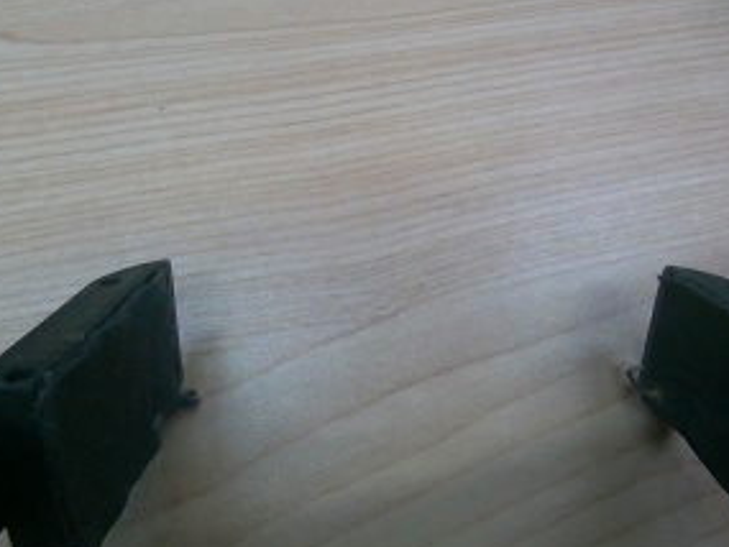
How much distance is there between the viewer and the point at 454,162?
0.400 feet

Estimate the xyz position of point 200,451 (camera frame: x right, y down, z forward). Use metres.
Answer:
(-0.028, 0.030, 0.094)

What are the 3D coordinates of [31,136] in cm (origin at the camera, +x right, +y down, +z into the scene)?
(-7.5, -3.1, 12.4)

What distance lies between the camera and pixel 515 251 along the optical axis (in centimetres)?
11.2

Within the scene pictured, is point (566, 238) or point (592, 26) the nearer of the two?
point (566, 238)

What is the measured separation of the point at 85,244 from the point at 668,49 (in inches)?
5.68

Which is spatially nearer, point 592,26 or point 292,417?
point 292,417

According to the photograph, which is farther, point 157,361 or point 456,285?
point 456,285

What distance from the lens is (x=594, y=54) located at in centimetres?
13.7

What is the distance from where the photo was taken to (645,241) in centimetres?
11.4

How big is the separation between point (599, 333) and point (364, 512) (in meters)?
0.054

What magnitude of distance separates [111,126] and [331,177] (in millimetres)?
52

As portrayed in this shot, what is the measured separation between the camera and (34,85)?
0.131 m

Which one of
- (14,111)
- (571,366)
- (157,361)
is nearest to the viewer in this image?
(157,361)

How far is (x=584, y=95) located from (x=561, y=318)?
58mm

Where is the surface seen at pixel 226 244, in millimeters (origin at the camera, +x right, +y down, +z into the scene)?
(-28, -6, 112)

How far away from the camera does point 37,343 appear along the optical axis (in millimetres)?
64

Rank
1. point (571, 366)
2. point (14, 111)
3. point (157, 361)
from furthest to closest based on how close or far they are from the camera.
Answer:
point (14, 111) > point (571, 366) > point (157, 361)

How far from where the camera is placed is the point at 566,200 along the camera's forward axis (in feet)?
0.387

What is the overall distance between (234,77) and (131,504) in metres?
0.095

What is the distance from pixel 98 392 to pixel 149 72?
0.308 feet

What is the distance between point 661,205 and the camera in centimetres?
11.8

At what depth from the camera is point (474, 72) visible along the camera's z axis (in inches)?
5.29
